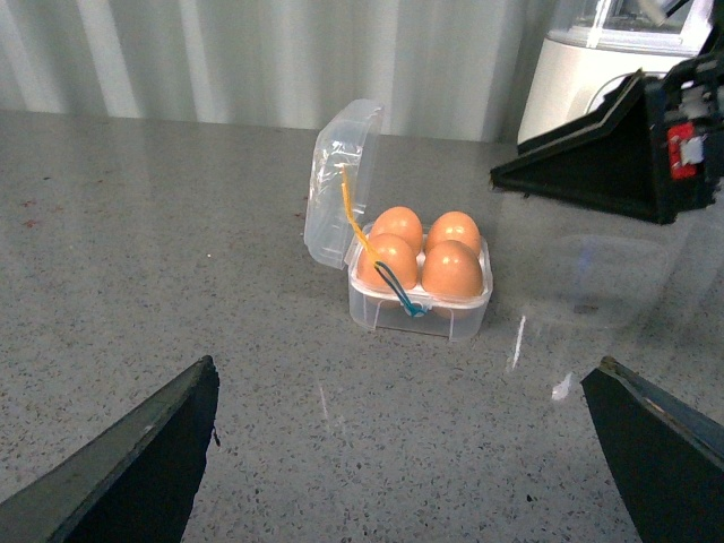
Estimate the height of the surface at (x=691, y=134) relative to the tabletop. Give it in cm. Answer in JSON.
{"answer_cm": 15.6}

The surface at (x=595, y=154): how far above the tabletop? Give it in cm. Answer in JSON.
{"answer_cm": 14.2}

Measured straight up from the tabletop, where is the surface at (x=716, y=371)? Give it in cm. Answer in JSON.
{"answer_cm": 0.0}

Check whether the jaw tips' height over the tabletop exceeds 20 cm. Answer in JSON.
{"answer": false}

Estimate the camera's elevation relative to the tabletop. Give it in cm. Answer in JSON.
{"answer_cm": 20.1}

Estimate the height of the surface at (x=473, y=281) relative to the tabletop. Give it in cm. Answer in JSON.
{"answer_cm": 4.3}

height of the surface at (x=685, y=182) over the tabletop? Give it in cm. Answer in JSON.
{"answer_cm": 13.7}

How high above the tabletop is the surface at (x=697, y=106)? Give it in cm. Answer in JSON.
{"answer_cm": 16.6}

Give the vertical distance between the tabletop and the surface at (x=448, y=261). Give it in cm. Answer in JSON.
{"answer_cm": 5.4}

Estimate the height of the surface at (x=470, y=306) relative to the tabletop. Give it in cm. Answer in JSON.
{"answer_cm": 3.1}

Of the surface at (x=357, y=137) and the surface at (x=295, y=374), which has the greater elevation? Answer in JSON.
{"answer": "surface at (x=357, y=137)"}

